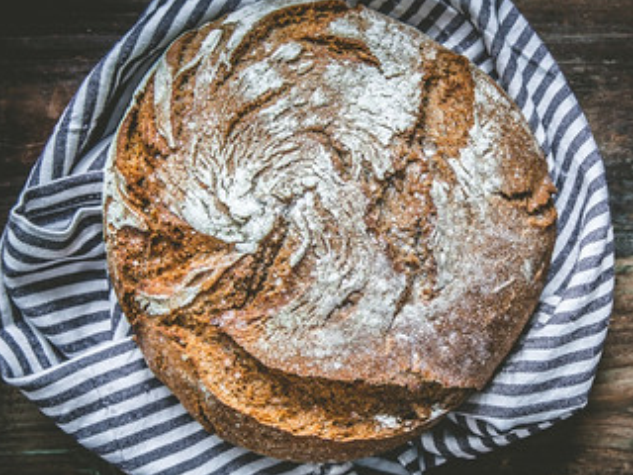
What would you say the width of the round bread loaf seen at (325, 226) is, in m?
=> Measured across, the round bread loaf seen at (325, 226) comes to 0.240 m.
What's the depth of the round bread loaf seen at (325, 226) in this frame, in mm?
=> The distance between the lens and the round bread loaf seen at (325, 226) is 450 mm.
